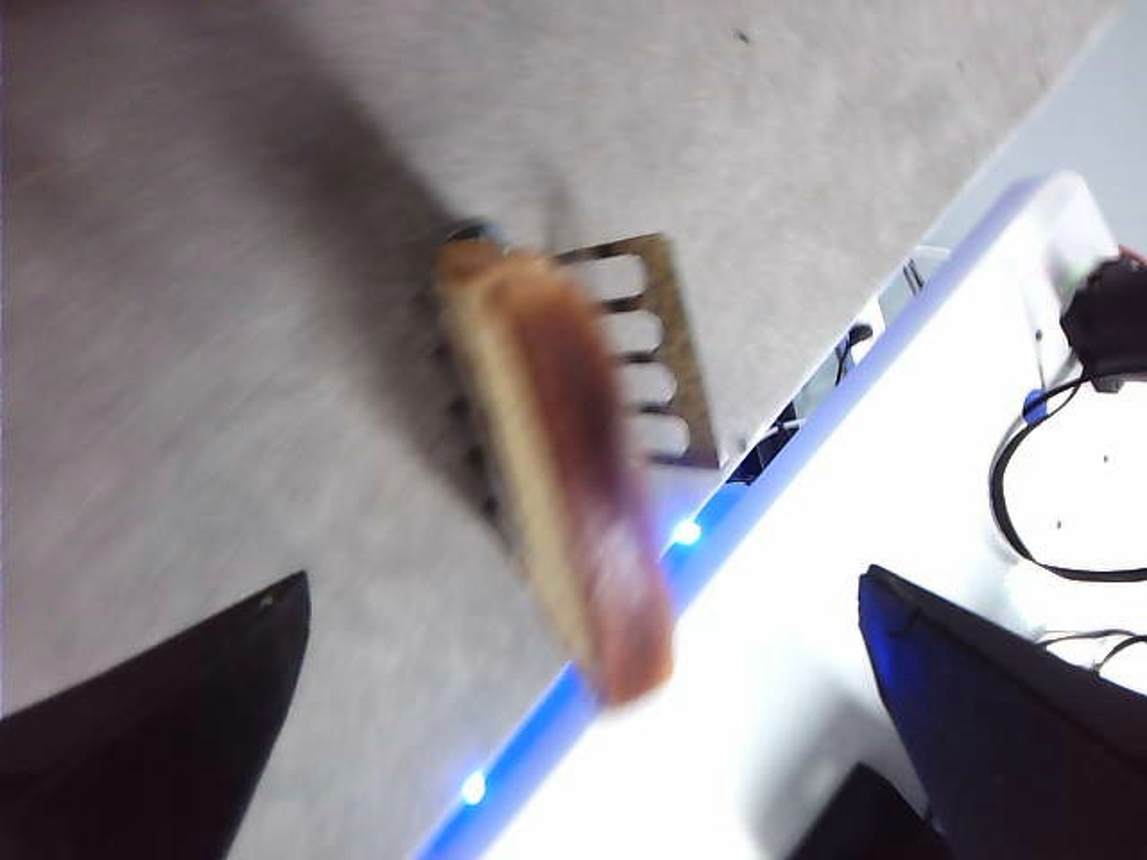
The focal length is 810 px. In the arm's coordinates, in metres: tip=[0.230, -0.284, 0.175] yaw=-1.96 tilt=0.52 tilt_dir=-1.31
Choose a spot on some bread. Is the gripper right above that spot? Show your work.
Bread: at (556, 484)
Spot straight below the gripper: (384, 496)
Error right in the picture ≈ 0.019 m
Error up in the picture ≈ 0.014 m
Picture right, in the arm's axes = (cos(yaw), sin(yaw)) = (cos(-1.96), sin(-1.96)) = (-0.379, -0.925)
Picture up, in the arm's axes = (-sin(yaw), cos(yaw)) = (0.925, -0.379)
Move = error right × picture right + error up × picture up = 0.019 × (-0.379, -0.925) + 0.014 × (0.925, -0.379) = (0.006, -0.023) m
Goal = tip + move = (0.230, -0.284) + (0.006, -0.023) = (0.236, -0.307) m
Length of the move = √(0.006² + (-0.023)²) = 0.024 m
Lined up (within 0.02 m)? 0.024 ≥ 0.02, so no
